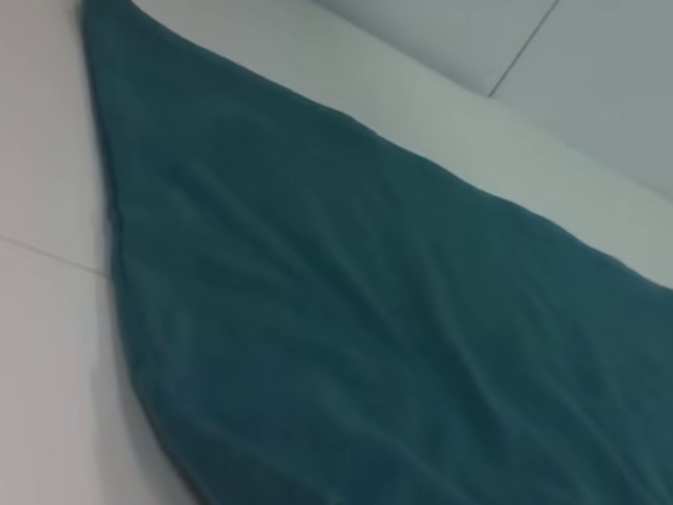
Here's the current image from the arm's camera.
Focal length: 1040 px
Q1. For the spot at (577,98) and the spot at (273,248), how much farther from the camera is the first? Give it in metres. Roughly is fine.
A1. ~0.60 m

Q2. Find the real distance, not the image one, between the spot at (52,110) and the shirt at pixel (454,377). Give it in metres. Roughly is fine.
A2. ~0.20 m

Q3. quick check: the spot at (138,88) or the spot at (52,110) closer to cam?
A3. the spot at (52,110)

Q4. Report the depth value at the shirt at pixel (454,377). Give it in metres. Roughly is fine.
A4. ~0.44 m

Q5. Tell me: the spot at (627,119) or the spot at (629,284), which is nearer the camera?
A5. the spot at (629,284)

Q6. What's the depth of the spot at (169,495) in this frame? Give it in metres. Roughly is fine.
A6. ~0.28 m

